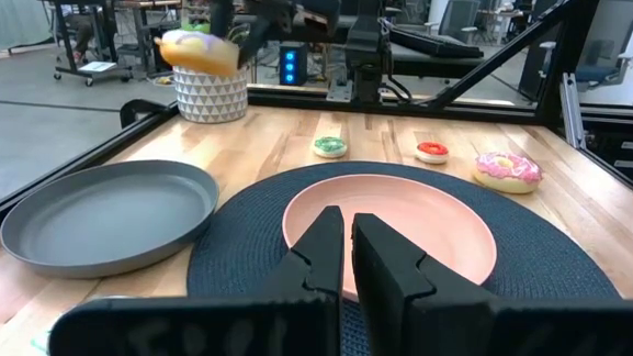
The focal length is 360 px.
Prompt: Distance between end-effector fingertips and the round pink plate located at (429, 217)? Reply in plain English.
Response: The Euclidean distance from the gripper fingertips to the round pink plate located at (429, 217) is 30.5 cm.

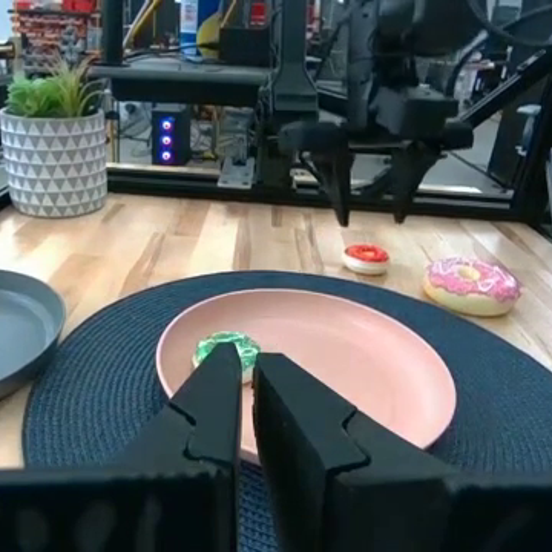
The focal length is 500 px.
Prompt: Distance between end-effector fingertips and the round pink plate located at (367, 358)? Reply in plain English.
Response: The Euclidean distance from the gripper fingertips to the round pink plate located at (367, 358) is 29.5 cm.

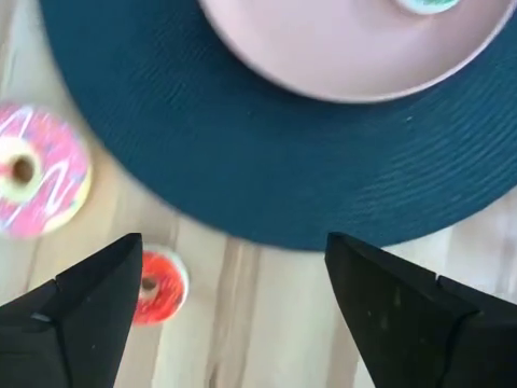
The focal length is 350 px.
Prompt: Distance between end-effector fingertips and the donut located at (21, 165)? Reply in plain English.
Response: The Euclidean distance from the gripper fingertips to the donut located at (21, 165) is 17.1 cm.

